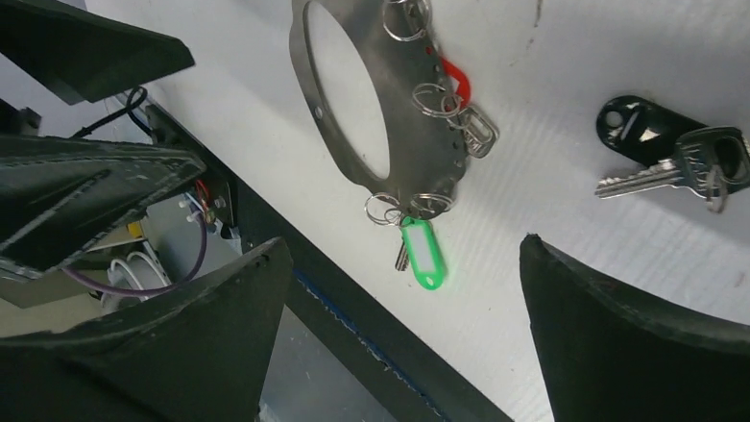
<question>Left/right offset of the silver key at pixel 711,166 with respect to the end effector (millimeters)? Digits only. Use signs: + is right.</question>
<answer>106</answer>
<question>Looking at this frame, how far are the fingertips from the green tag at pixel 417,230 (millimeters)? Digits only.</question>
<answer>107</answer>
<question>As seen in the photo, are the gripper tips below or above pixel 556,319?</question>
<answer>Above</answer>
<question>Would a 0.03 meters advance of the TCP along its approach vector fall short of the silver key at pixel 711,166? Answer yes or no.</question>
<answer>No</answer>
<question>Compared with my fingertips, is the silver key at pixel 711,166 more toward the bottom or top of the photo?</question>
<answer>Top</answer>
